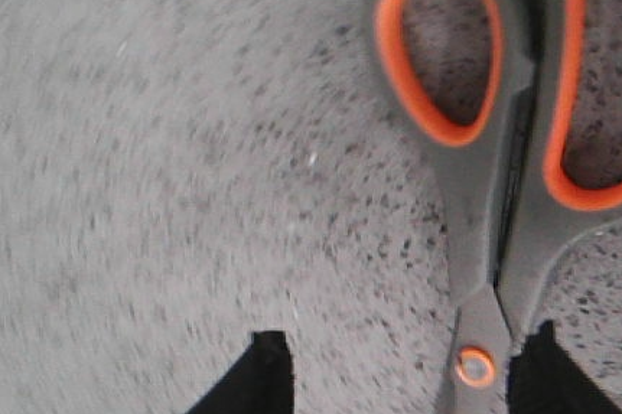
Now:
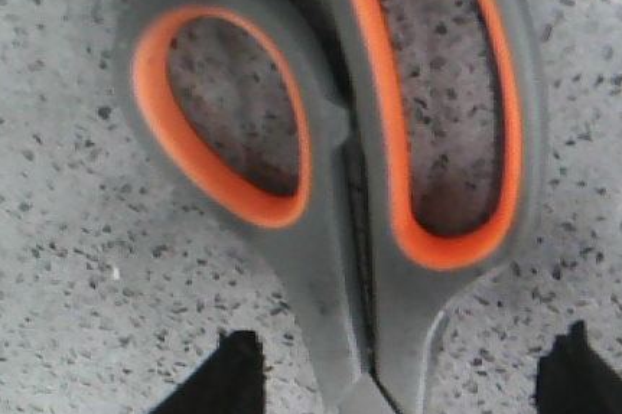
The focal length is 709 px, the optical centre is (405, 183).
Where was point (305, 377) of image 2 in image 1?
[436, 279]
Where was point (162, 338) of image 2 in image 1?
[333, 219]
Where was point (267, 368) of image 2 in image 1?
[408, 264]
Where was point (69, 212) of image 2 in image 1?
[293, 102]
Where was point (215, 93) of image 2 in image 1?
[431, 33]
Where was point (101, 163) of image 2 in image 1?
[328, 69]
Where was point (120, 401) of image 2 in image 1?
[287, 263]
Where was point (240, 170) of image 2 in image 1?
[433, 99]
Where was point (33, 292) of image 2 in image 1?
[247, 159]
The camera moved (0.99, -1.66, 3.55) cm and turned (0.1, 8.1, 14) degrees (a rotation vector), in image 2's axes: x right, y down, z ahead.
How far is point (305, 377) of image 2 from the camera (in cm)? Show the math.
In image 1: (436, 279)
Lens distortion: small
Without the rotation = (436, 279) rotated by (-0.1, -8.1, -14) degrees = (359, 282)
Parallax in y = 282 - 377 = -95 px
Pixels from centre = 282 - 183 = 99 px
Depth = (focal length * move down - pixels from centre * move ahead) / parallax = (709 * (-1.66) - 99 * 3.55) / (-95) = (-1176.94 - 351.45) / (-95) = -1528.39 / (-95) = 16.1 cm
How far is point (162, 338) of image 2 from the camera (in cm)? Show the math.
In image 1: (333, 219)
Lens distortion: small
Without the rotation = (333, 219) rotated by (-0.1, -8.1, -14) degrees = (242, 250)
Parallax in y = 250 - 338 = -88 px
Pixels from centre = 250 - 183 = 67 px
Depth = (focal length * move down - pixels from centre * move ahead) / parallax = (709 * (-1.66) - 67 * 3.55) / (-88) = (-1176.94 - 237.85) / (-88) = -1414.79 / (-88) = 16.1 cm
